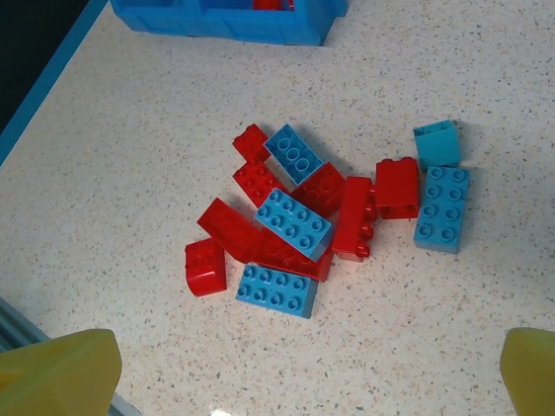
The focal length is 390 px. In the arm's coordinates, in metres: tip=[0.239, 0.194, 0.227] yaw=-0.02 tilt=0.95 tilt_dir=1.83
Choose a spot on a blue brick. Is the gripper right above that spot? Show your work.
Blue brick: at (441, 214)
Where the gripper would land: (417, 371)
Error right in the image ≈ 0.034 m
Error up in the image ≈ 0.108 m
Image right, in the arm's axes = (cos(yaw), sin(yaw)) = (cos(-0.02), sin(-0.02)) = (1.000, -0.020)
Image up, in the arm's axes = (-sin(yaw), cos(yaw)) = (0.020, 1.000)
Move = error right · image right + error up · image up = 0.034 · (1.000, -0.020) + 0.108 · (0.020, 1.000) = (0.036, 0.107) m
New position = tip + move = (0.239, 0.194) + (0.036, 0.107) = (0.275, 0.301) m
Distance to move = √(0.036² + 0.107²) = 0.113 m
Lined up (within 0.02 m)? 0.113 ≥ 0.02, so no
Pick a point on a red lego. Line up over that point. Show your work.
Red lego: at (397, 200)
Where the gripper would land: (417, 371)
Error right in the image ≈ 0.004 m
Error up in the image ≈ 0.120 m
Image right, in the arm's axes = (cos(yaw), sin(yaw)) = (cos(-0.02), sin(-0.02)) = (1.000, -0.020)
Image up, in the arm's axes = (-sin(yaw), cos(yaw)) = (0.020, 1.000)
Move = error right · image right + error up · image up = 0.004 · (1.000, -0.020) + 0.120 · (0.020, 1.000) = (0.006, 0.120) m
New position = tip + move = (0.239, 0.194) + (0.006, 0.120) = (0.245, 0.314) m
Distance to move = √(0.006² + 0.120²) = 0.120 m
Lined up before moving (within 0.02 m)? 0.120 ≥ 0.02, so no
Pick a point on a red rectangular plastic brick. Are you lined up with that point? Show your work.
Red rectangular plastic brick: at (226, 225)
Where the gripper would land: (417, 371)
Error right in the image ≈ -0.154 m
Error up in the image ≈ 0.125 m
Image right, in the arm's axes = (cos(yaw), sin(yaw)) = (cos(-0.02), sin(-0.02)) = (1.000, -0.020)
Image up, in the arm's axes = (-sin(yaw), cos(yaw)) = (0.020, 1.000)
Move = error right · image right + error up · image up = -0.154 · (1.000, -0.020) + 0.125 · (0.020, 1.000) = (-0.151, 0.128) m
New position = tip + move = (0.239, 0.194) + (-0.151, 0.128) = (0.088, 0.322) m
Distance to move = √((-0.151)² + 0.128²) = 0.198 m
Lined up (within 0.02 m)? 0.198 ≥ 0.02, so no
